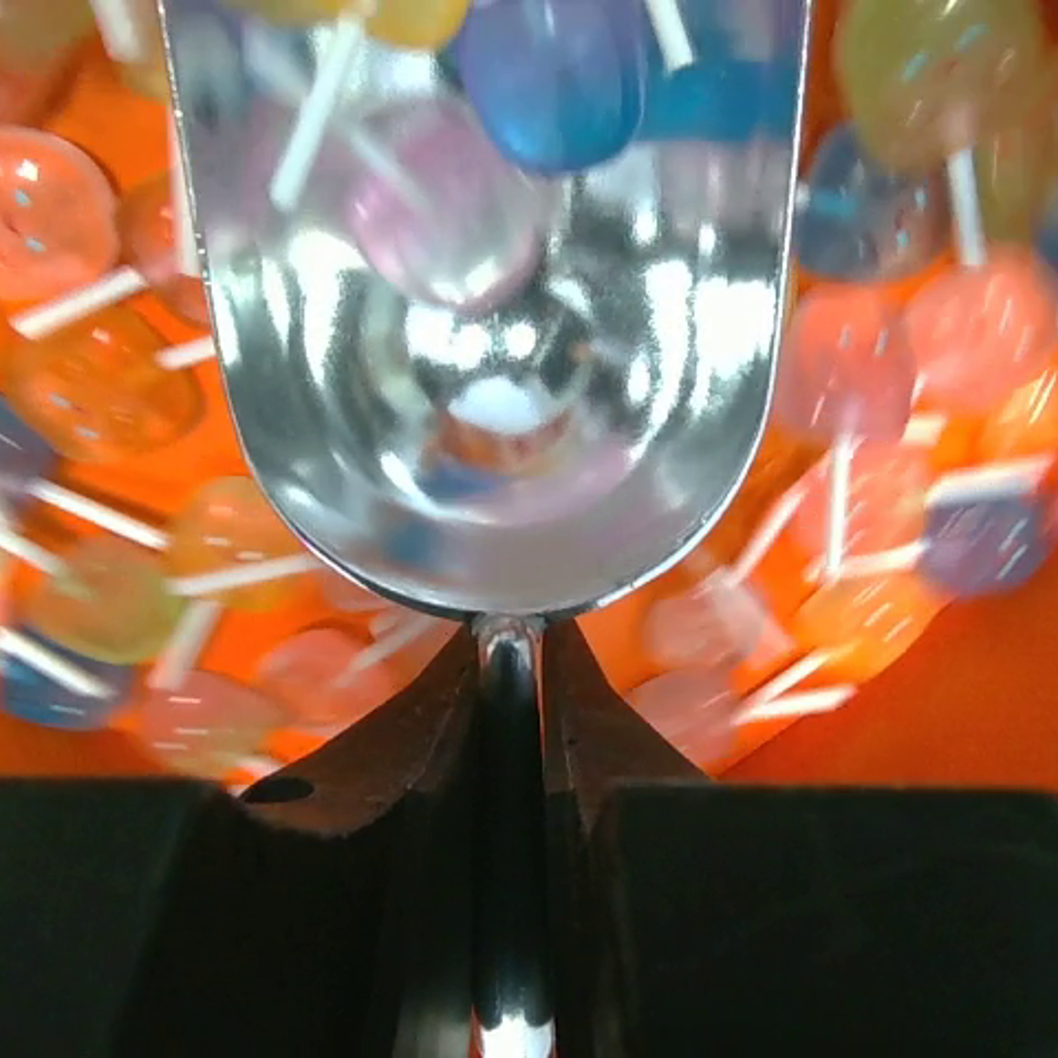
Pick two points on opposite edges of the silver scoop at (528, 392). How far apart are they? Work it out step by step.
Actual size ≈ 7.3 cm
Opposite edges: (215, 320), (756, 446)
Apparent size = √((756 − 215)² + (446 − 320)²) = 555 px
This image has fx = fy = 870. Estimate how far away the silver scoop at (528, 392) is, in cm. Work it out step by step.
Depth = focal length × actual size ÷ apparent size = 870 × 7.3 ÷ 555 = 11.4 cm
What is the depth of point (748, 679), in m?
0.162
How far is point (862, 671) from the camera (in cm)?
16.3
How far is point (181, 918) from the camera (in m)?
0.031
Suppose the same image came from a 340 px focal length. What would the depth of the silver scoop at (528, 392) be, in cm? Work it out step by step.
Depth = focal length × actual size ÷ apparent size = 340 × 7.3 ÷ 555 = 4.5 cm
